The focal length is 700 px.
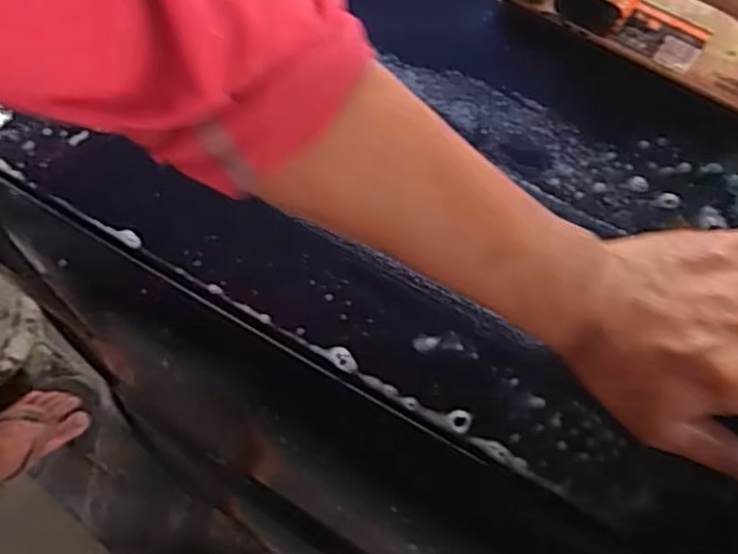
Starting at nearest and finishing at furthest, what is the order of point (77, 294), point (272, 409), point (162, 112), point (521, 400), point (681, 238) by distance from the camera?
point (162, 112) < point (681, 238) < point (521, 400) < point (272, 409) < point (77, 294)

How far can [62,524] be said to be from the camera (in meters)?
1.75

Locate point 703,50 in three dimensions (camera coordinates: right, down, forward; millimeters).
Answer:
(206, -139, 400)

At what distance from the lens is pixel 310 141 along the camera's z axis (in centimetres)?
28.6

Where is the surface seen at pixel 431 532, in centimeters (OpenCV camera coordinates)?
(4.1, 16.1, 45.2)

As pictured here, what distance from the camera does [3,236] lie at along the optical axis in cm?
65.8

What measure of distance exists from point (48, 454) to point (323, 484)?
2.863ft

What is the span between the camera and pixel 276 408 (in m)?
0.49

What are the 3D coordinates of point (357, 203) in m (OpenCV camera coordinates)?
(-0.004, -0.032, 0.305)

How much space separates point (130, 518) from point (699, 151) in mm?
1077

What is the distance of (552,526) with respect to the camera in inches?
15.73

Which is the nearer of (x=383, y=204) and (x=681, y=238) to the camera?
(x=383, y=204)

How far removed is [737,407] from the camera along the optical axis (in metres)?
0.31

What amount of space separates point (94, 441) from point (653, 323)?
111.0 cm

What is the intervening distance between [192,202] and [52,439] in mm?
822

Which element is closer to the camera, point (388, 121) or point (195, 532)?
point (388, 121)

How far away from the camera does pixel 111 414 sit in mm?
1250

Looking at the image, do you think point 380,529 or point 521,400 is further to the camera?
point 380,529

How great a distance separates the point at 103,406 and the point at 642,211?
1.07m

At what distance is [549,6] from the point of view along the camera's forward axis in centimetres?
43.7

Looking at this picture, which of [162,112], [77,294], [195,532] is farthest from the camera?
[195,532]

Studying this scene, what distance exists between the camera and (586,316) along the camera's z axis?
0.32 m

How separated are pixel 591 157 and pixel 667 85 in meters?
0.07
